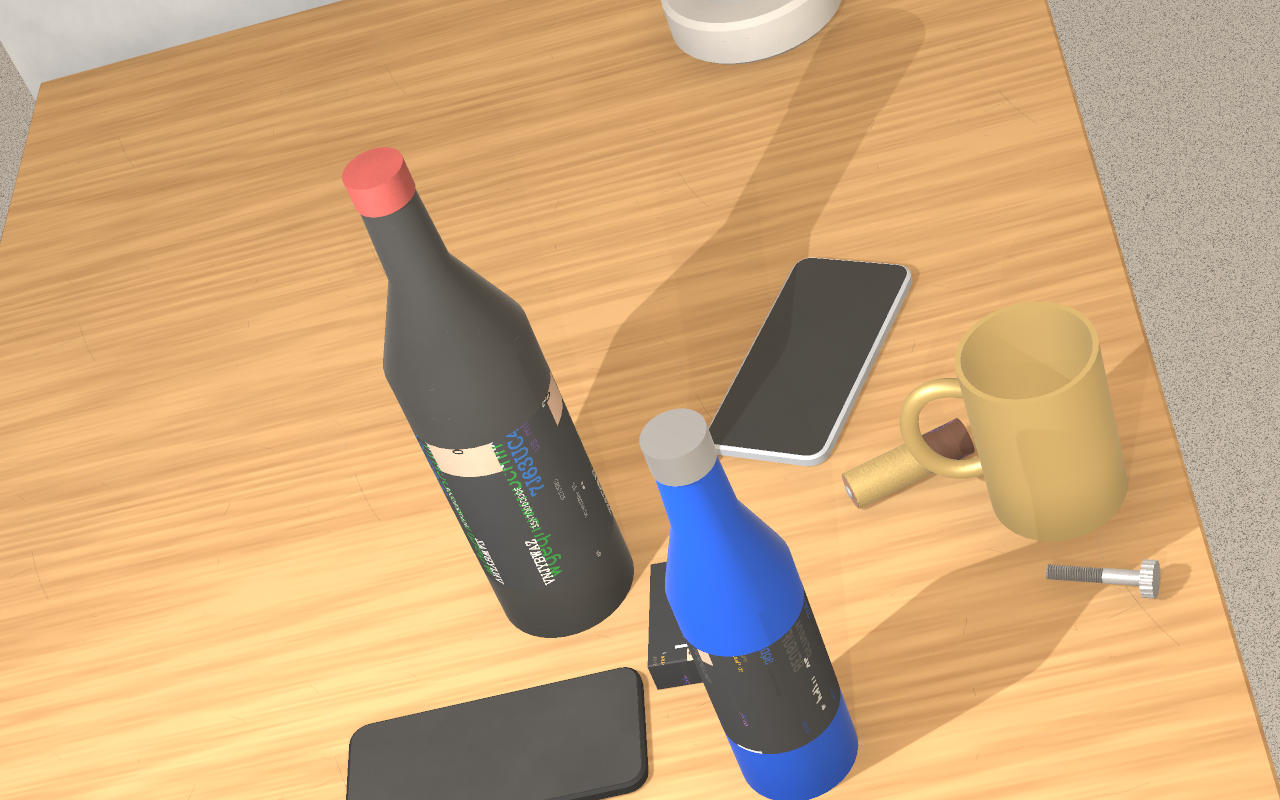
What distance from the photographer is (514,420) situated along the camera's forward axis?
1140 mm

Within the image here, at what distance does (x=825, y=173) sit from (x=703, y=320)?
13.9 cm

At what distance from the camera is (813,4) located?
1546 mm

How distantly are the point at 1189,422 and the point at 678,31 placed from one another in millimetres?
888

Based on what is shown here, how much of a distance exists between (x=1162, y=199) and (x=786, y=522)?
1347 mm

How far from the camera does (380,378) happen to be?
1.44 meters

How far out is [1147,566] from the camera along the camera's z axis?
1140 millimetres

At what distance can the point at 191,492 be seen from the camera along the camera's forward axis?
1415 mm

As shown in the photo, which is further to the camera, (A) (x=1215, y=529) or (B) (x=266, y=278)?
(A) (x=1215, y=529)

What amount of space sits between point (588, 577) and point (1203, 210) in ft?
4.63

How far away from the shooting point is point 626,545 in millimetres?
1265

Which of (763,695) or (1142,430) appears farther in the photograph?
(1142,430)

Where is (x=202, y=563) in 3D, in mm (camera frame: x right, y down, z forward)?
(-258, 97, 1367)

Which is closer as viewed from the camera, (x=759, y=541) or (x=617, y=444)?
(x=759, y=541)

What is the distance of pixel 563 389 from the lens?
4.541 feet

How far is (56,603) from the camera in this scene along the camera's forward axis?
54.27 inches

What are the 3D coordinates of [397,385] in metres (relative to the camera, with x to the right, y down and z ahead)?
(-0.119, -0.007, 1.132)

